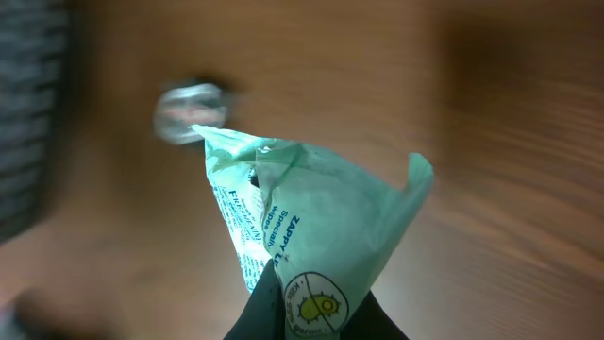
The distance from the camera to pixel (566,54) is 21.0 cm.
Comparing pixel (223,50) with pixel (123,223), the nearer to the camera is pixel (223,50).
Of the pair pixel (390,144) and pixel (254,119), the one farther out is pixel (254,119).
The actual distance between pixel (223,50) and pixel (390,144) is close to 19.6 cm.
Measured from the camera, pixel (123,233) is 39.6 cm away.
